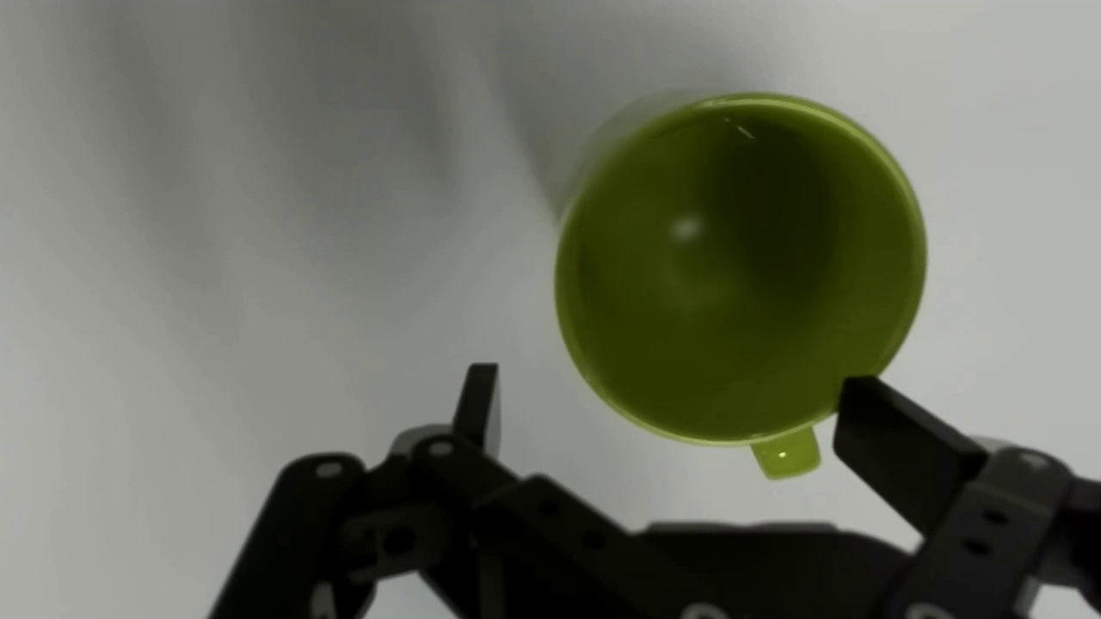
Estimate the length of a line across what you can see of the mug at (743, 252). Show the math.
Real size ≈ 8.8 cm
Edge pixels: (671, 437), (804, 100)
Apparent size = sqrt((804 - 671)^2 + (437 - 100)^2) = 362 px
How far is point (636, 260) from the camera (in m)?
0.24
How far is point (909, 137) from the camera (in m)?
0.22
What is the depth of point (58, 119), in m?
0.23
